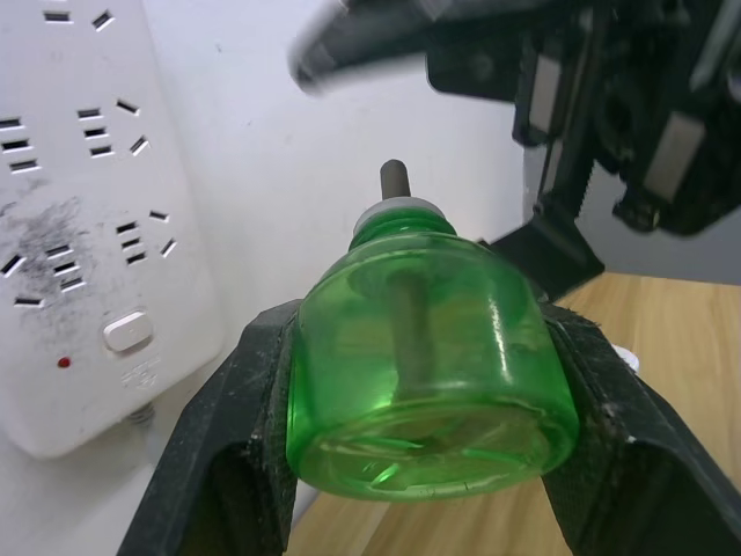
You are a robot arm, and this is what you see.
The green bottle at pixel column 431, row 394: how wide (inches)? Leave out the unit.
1.5
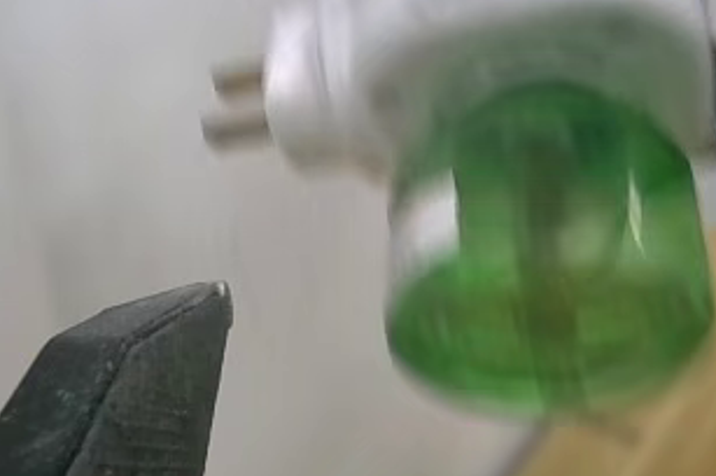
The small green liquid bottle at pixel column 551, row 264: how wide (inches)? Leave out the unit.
1.6
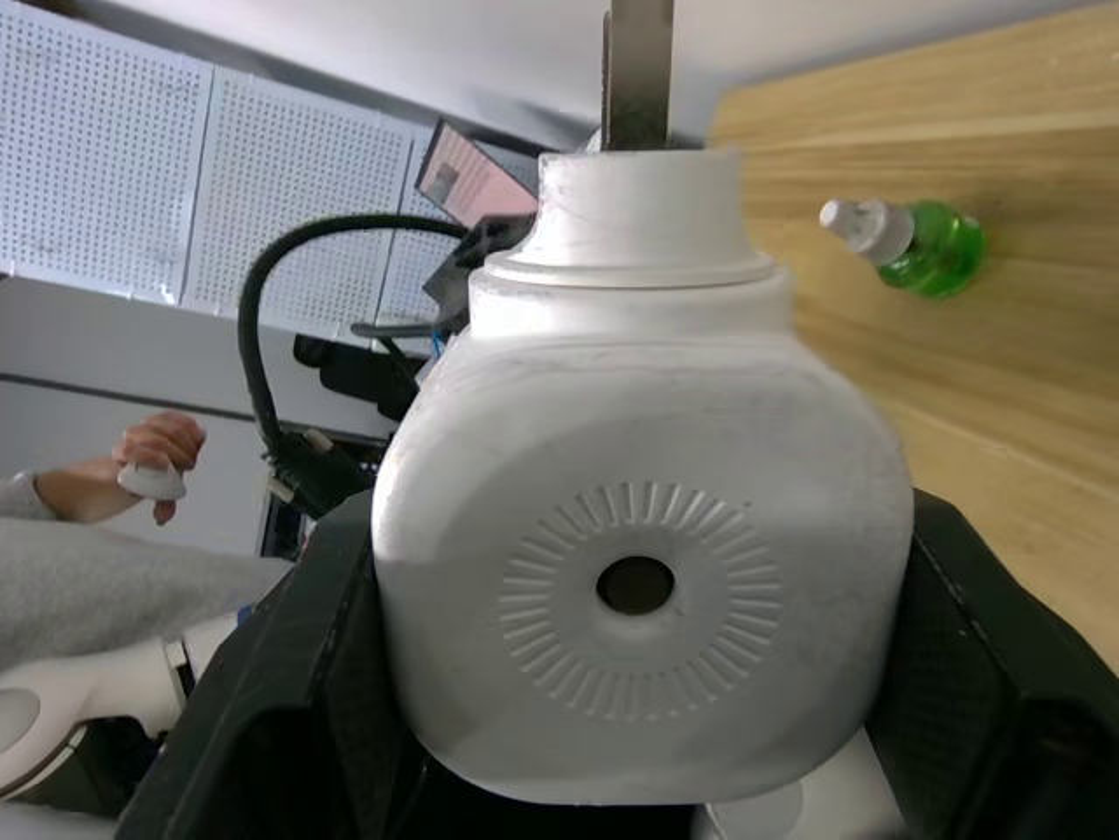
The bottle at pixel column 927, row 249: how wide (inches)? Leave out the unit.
1.6
